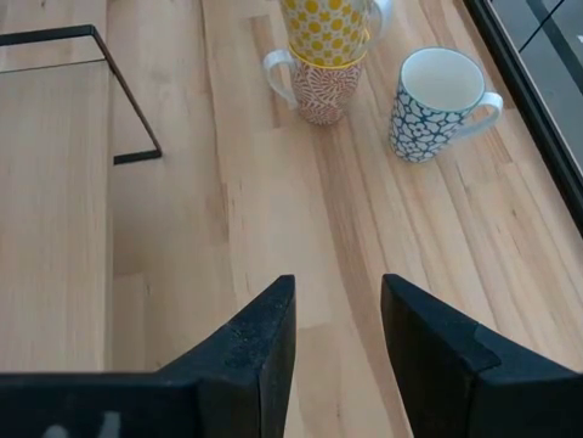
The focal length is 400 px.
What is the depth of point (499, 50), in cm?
54.0
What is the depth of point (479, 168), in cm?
47.9
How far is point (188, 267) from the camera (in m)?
0.418
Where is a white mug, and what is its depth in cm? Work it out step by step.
Pixel: (442, 90)
Opposite edges: (411, 55), (455, 139)
Size in pixels = sqrt((455 - 411)**2 + (139 - 55)**2) = 95 px
Real size ~ 9.8 cm
Depth = focal length * real size / size in pixels = 400 * 9.8 / 95 = 41.3 cm
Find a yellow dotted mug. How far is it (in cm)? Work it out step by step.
Pixel: (326, 22)
Opposite edges: (288, 33), (383, 33)
Size in pixels = 383 - 288 = 95 px
Real size ~ 9.0 cm
Depth = focal length * real size / size in pixels = 400 * 9.0 / 95 = 37.9 cm
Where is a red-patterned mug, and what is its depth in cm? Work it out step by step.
Pixel: (321, 93)
Opposite edges: (269, 83), (354, 90)
Size in pixels = sqrt((354 - 269)**2 + (90 - 83)**2) = 85 px
Real size ~ 9.5 cm
Depth = focal length * real size / size in pixels = 400 * 9.5 / 85 = 44.7 cm
